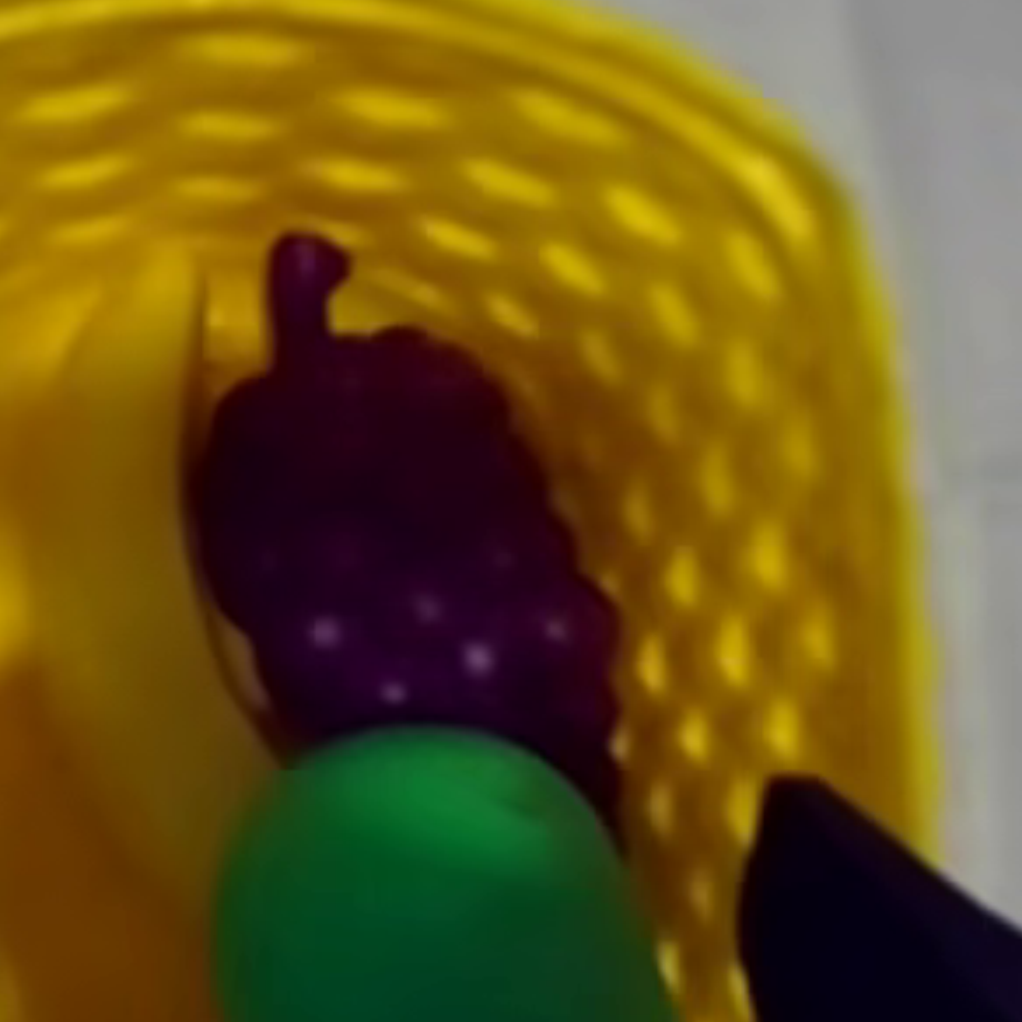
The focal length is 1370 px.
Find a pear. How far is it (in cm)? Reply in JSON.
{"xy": [439, 929], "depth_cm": 18.2}
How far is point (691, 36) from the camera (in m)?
0.306
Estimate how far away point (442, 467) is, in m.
0.229
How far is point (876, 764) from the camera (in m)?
0.200
